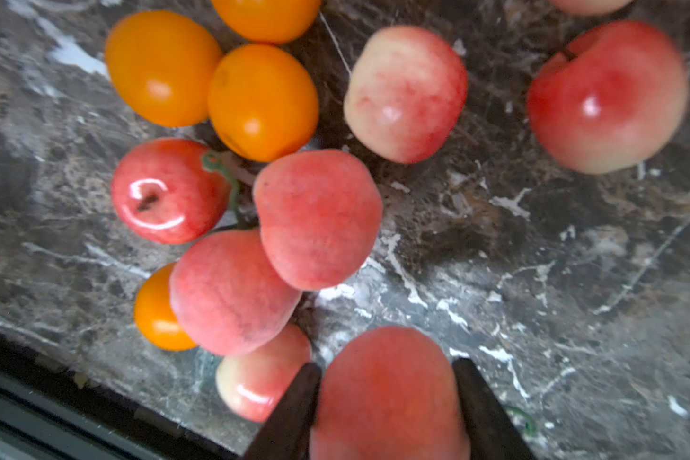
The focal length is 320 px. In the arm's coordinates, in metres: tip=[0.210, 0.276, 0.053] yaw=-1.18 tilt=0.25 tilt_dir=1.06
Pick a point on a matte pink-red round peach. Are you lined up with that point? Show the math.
Matte pink-red round peach: at (389, 410)
Going straight down, the gripper lands at: (404, 299)
Gap right in the picture ≈ 0.003 m
Gap up in the picture ≈ 0.013 m (measured parallel to the ground, though from here the point appears below the landing spot)
Picture right, in the arm's axes = (cos(yaw), sin(yaw)) = (cos(-1.18), sin(-1.18)) = (0.381, -0.925)
Picture up, in the arm's axes = (-sin(yaw), cos(yaw)) = (0.925, 0.381)
Move = gap right × picture right + gap up × picture up = 0.003 × (0.381, -0.925) + 0.013 × (0.925, 0.381) = (0.013, 0.002) m
Target = tip + move = (0.210, 0.276) + (0.013, 0.002) = (0.223, 0.278) m
Length of the move = √(0.013² + 0.002²) = 0.013 m
Lined up (within 0.02 m)? 0.013 < 0.02, so yes
